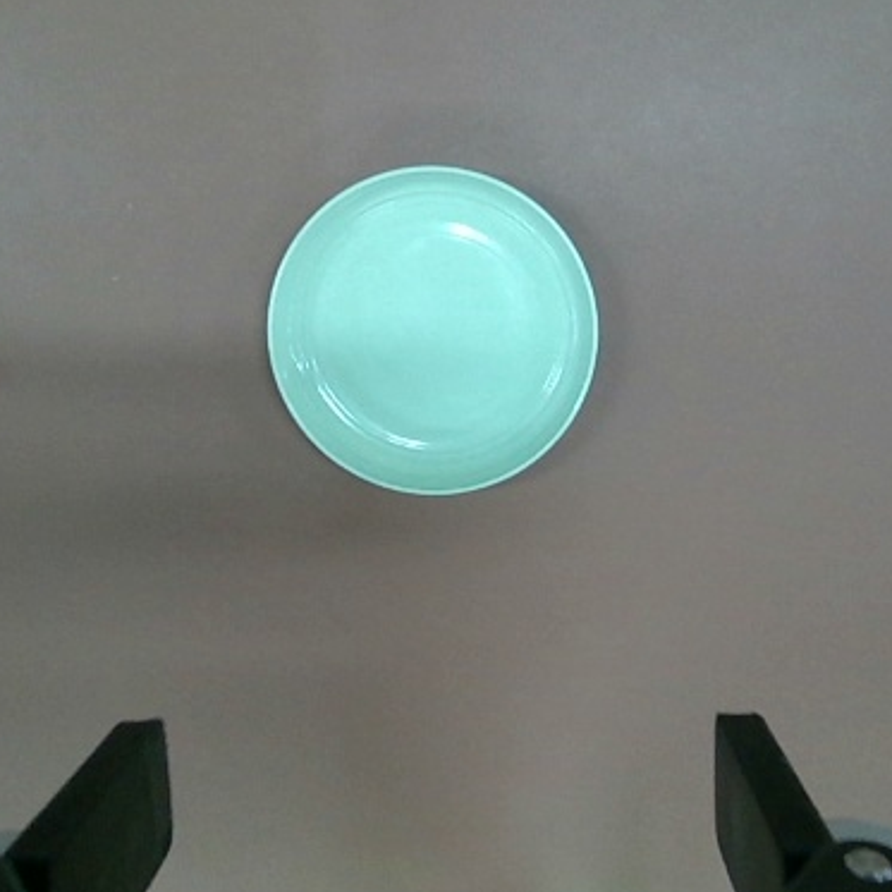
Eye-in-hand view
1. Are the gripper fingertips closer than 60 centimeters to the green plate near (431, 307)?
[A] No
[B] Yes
B
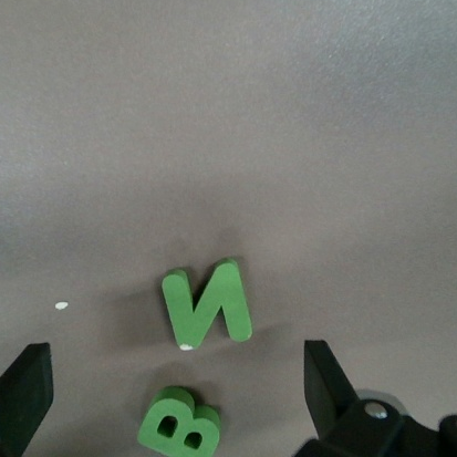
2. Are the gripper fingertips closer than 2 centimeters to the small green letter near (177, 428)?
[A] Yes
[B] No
B
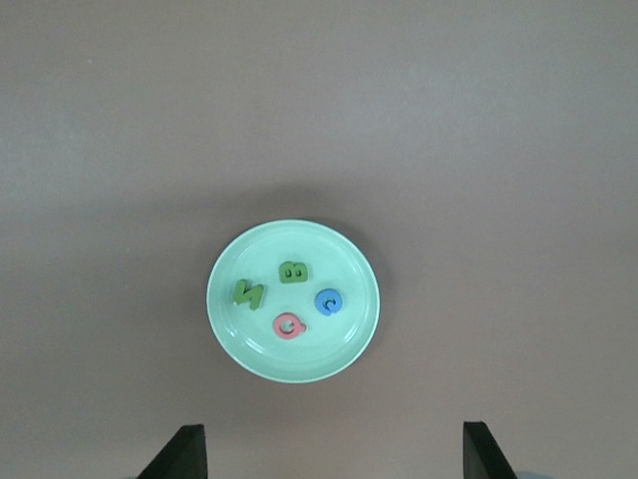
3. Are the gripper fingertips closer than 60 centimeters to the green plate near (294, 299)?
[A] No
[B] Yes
B
